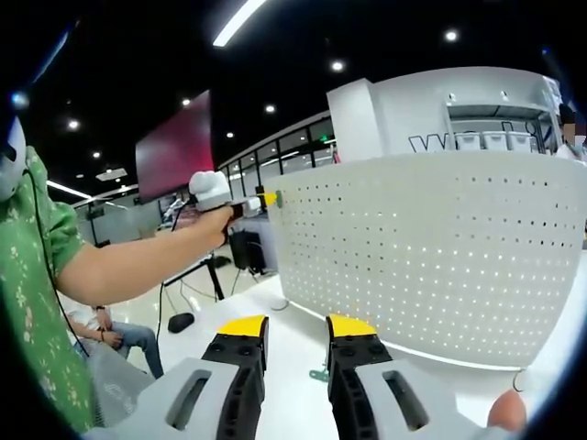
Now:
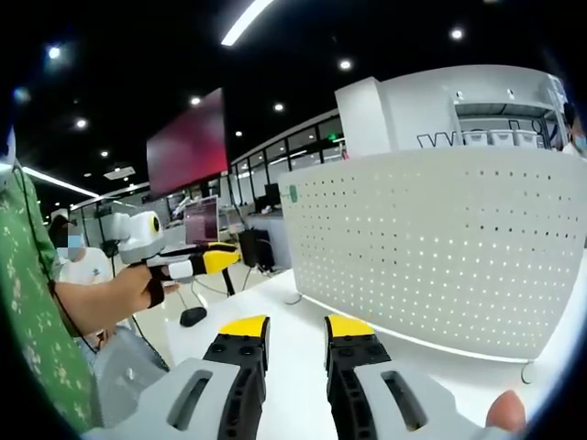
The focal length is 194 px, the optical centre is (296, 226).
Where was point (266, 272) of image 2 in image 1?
[257, 275]
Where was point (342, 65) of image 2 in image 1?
[334, 66]
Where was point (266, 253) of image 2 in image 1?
[257, 255]
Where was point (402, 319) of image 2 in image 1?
[390, 329]
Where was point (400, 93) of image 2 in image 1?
[392, 94]
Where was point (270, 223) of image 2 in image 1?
[261, 225]
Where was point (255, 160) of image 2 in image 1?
[246, 162]
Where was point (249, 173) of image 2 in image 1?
[240, 175]
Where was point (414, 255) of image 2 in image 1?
[401, 264]
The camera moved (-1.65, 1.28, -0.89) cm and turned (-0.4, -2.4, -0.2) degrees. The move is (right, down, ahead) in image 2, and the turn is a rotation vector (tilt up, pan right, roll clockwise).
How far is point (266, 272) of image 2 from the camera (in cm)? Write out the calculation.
In image 1: (257, 275)
Lens distortion: small
With the camera's turn undone = (257, 275) rotated by (0.4, 2.4, 0.2) degrees = (265, 273)
Parallax in x = 265 - 266 = -1 px, too small to triangulate
Depth by eye ~ 264.3 cm
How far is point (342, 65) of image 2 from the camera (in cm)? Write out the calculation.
In image 1: (334, 66)
Lens distortion: too large to triangulate
Depth by eye ~ 174.8 cm
